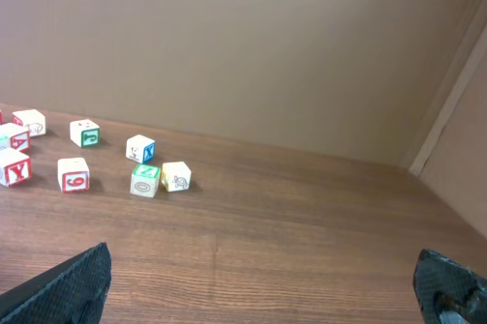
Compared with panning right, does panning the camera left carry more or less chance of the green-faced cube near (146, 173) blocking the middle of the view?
more
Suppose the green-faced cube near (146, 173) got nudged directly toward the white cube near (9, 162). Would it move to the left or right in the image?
left
